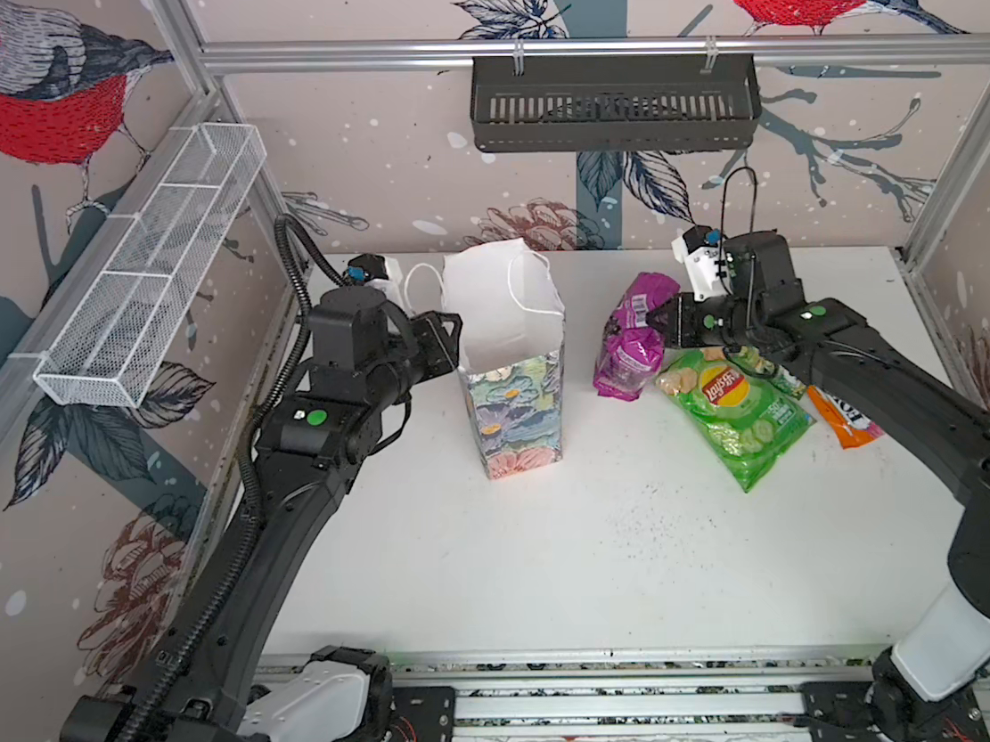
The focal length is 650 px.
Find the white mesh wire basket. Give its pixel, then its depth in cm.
(108, 349), 71.5 cm
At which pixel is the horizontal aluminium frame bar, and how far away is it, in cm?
(214, 46), 94.6 cm
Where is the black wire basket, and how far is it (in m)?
(555, 102), 1.080 m
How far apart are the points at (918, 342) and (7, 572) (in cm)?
127.0
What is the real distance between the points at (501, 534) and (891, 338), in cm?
73.2
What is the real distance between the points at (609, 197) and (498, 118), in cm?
30.2
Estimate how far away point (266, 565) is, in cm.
45.2
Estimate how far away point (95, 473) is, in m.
0.774
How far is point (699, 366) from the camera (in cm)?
98.1
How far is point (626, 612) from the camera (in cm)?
82.9
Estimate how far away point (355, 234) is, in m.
1.235
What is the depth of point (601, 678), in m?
0.805
